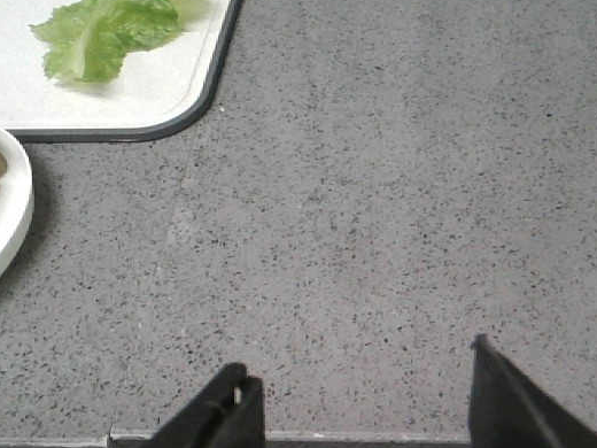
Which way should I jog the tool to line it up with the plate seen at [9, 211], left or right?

Left

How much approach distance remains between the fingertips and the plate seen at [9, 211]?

218 mm

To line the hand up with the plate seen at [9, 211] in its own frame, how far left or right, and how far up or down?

Left 204 mm, down 28 mm

